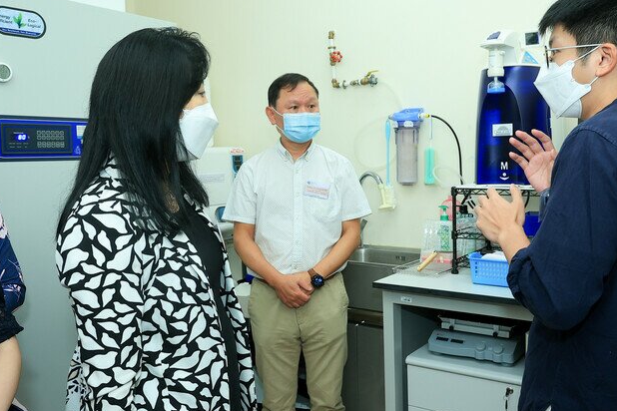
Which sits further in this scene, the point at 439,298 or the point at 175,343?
the point at 439,298

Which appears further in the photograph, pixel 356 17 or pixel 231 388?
pixel 356 17

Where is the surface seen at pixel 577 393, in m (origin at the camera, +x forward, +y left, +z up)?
(1.19, -0.53, -0.37)

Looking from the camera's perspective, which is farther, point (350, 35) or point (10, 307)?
point (350, 35)

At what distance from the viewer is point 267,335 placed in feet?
8.01

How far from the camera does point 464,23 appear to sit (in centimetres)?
269

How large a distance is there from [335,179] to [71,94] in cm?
105

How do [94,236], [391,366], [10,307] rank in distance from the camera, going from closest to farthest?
[94,236] < [10,307] < [391,366]

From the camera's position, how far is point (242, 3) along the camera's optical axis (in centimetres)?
346

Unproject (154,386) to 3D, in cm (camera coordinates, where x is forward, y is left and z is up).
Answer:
(109, 27, -32)

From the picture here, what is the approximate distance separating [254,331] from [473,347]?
0.86m

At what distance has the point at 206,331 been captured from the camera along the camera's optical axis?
113 centimetres

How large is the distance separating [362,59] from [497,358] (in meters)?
1.58

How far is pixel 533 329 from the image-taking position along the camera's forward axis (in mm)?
1342

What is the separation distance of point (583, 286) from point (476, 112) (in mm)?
1577

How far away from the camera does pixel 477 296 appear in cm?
197

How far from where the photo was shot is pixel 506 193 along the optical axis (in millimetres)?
2435

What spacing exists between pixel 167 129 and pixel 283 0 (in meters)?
2.34

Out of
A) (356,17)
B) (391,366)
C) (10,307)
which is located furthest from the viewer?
(356,17)

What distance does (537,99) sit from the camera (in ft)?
7.25

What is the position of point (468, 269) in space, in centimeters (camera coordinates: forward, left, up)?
(234, -61, -25)

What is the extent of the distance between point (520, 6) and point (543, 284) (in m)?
1.76

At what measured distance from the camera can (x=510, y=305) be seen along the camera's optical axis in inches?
76.2
